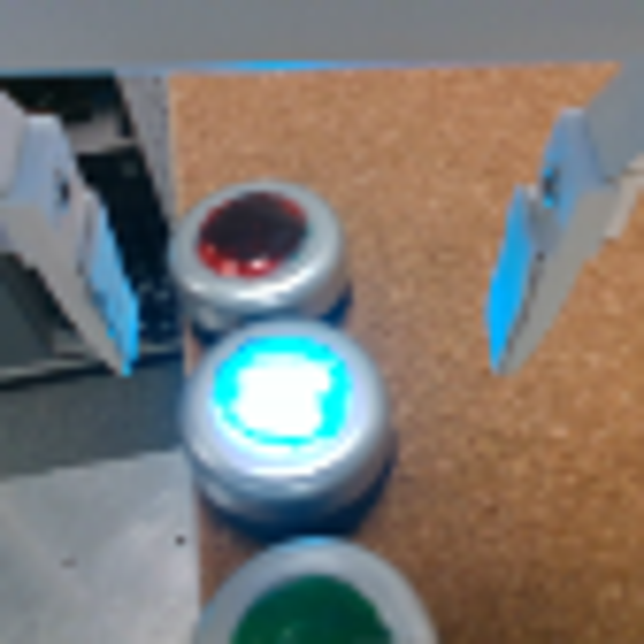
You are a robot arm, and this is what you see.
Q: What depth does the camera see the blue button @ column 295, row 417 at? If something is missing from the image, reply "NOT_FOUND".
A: 24.5 centimeters
